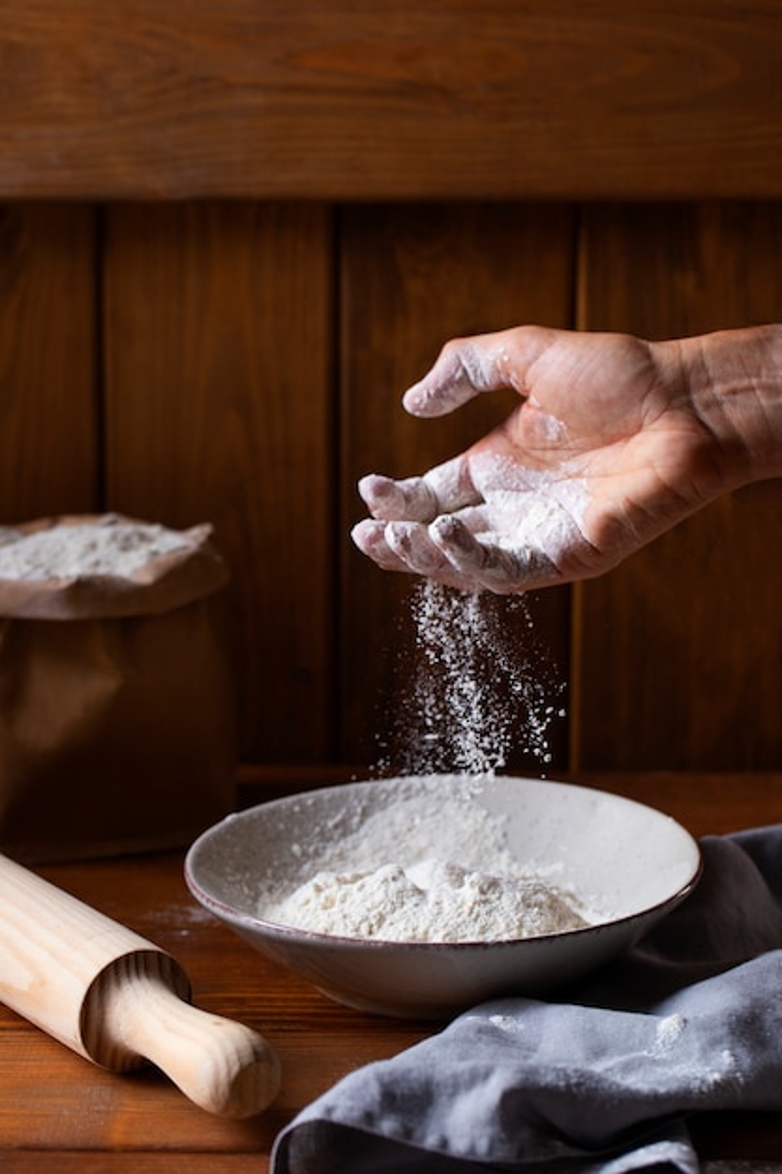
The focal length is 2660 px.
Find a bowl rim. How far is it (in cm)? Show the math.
Pixel: (466, 944)
Edge pixels: (184, 876), (702, 872)
Size in pixels = √((702 - 184)² + (876 - 872)²) = 518 px
Real size ≈ 22.1 cm
Depth = focal length × real size / size in pixels = 2660 × 22.1 / 518 = 113.5 cm
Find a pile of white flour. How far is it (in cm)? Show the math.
Pixel: (422, 880)
Edge pixels: (265, 899), (576, 903)
Size in pixels = √((576 - 265)² + (903 - 899)²) = 311 px
Real size ≈ 13.8 cm
Depth = focal length × real size / size in pixels = 2660 × 13.8 / 311 = 118.0 cm
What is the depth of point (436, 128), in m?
1.437
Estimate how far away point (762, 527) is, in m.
1.495
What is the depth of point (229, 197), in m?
1.447
